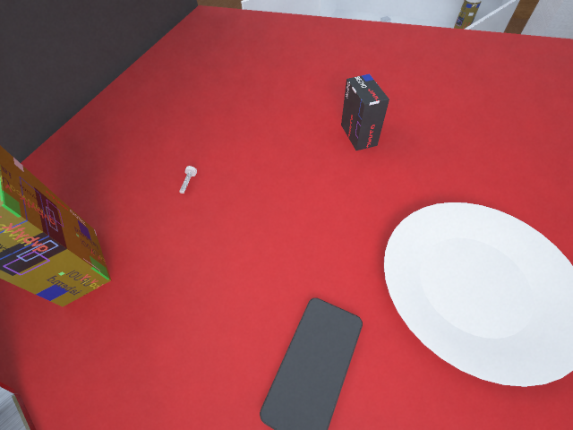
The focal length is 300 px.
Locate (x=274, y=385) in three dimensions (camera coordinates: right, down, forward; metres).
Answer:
(-0.013, 0.189, 0.328)

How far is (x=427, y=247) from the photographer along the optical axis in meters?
0.416

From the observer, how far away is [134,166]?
547 millimetres

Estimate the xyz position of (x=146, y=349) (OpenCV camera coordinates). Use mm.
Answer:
(-172, 165, 365)

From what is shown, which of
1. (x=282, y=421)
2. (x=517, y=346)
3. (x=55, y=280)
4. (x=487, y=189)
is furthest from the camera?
(x=487, y=189)

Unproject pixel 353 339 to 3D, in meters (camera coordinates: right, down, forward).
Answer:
(0.079, 0.147, 0.351)

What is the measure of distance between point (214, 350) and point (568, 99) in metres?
0.785

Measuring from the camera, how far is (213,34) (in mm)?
823

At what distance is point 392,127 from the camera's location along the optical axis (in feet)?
1.862

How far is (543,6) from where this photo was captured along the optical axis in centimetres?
161.4

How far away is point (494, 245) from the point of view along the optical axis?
1.353ft

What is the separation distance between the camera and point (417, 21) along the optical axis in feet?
5.392

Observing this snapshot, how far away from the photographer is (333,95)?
25.01 inches

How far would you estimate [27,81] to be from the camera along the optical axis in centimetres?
55.7

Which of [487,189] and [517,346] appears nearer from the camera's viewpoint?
[517,346]

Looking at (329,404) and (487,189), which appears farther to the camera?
(487,189)

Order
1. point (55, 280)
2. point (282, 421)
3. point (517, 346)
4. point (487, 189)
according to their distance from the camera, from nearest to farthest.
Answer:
point (282, 421) < point (517, 346) < point (55, 280) < point (487, 189)

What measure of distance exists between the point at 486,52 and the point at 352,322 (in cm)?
72.6

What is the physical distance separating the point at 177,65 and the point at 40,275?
0.591 meters

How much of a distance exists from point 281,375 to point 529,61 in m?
0.831

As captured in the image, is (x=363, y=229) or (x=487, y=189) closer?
(x=363, y=229)

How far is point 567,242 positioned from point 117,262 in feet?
2.101

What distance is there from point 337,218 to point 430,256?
5.46 inches
